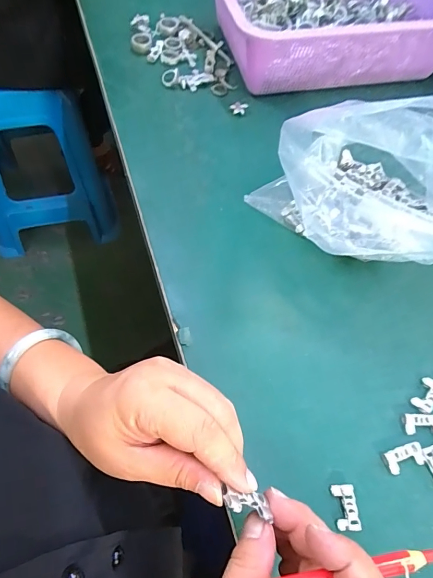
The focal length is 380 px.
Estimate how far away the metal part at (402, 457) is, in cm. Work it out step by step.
Edges: (386, 465), (424, 450)
Actual span ≈ 3.1 cm
Apparent span = √((424 − 386)² + (465 − 450)²) = 41 px
Depth = focal length × actual span / apparent span = 380 × 3.1 / 41 = 28.7 cm
